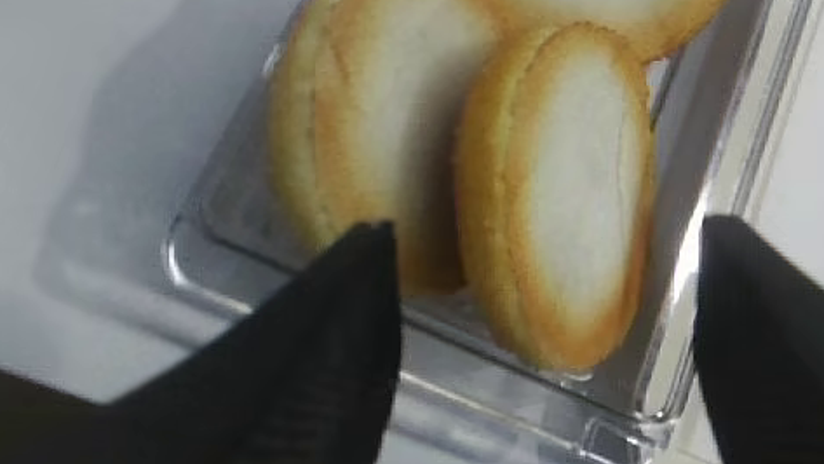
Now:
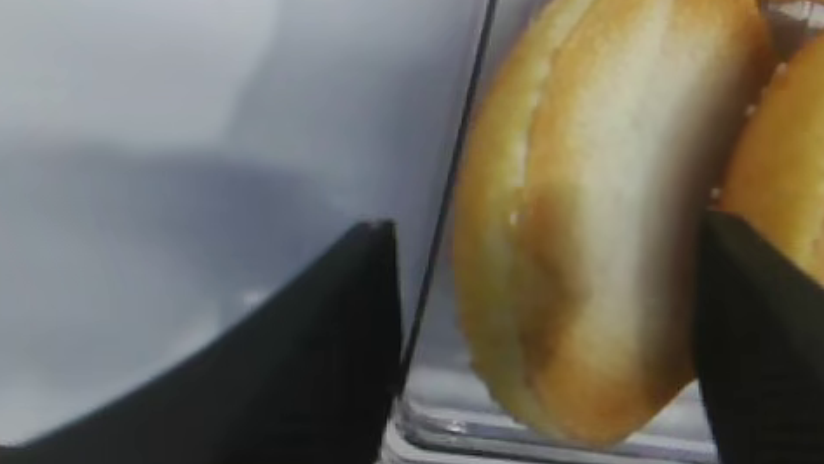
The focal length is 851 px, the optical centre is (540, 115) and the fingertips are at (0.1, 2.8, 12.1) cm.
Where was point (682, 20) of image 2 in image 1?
out of view
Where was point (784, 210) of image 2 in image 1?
[493, 89]
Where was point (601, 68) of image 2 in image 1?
out of view
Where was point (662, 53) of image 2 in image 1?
[446, 6]
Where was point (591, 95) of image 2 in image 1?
out of view
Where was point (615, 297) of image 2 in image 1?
[382, 137]
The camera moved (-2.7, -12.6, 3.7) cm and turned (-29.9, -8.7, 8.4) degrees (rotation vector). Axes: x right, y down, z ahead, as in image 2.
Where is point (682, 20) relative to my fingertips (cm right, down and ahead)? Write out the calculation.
In image 1: out of view, so can't triangulate
Estimated depth ≈ 15.0 cm
Right of the camera = (x − centre x) × depth / focal length = (682 − 540) × 15.0 / 851 = 2.5 cm
Down from the camera = (y − centre y) × depth / focal length = (20 − 115) × 15.0 / 851 = -1.7 cm
From the fingertips = (right, down, depth) − fingertips = (2.5, -1.7, 15.0) − (0.1, 2.8, 12.1) = (2.4, -4.5, 2.9) cm
Between the fingers? no
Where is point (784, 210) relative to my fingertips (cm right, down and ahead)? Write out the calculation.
In image 1: (493, 89)
Lens distortion: small
With the camera's turn undone = (493, 89) rotated by (29.9, 8.7, -8.4) degrees = (587, -411)
Disparity in y = -411 − 210 = -621 px
Pixels from centre = -411 − 115 = -526 px
Depth = (focal length × move down − pixels from centre × move ahead) / disparity = (851 × (-12.6) − (-526) × 3.7) / (-621) = (-10722.6 − (-1946.2)) / (-621) = -8776.4 / (-621) = 14.1 cm
Right of the camera = (x − centre x) × depth / focal length = (784 − 540) × 14.1 / 851 = 4.0 cm
Down from the camera = (y − centre y) × depth / focal length = (210 − 115) × 14.1 / 851 = 1.6 cm
From the fingertips = (right, down, depth) − fingertips = (4.0, 1.6, 14.1) − (0.1, 2.8, 12.1) = (3.9, -1.2, 2.0) cm
Between the fingers? no
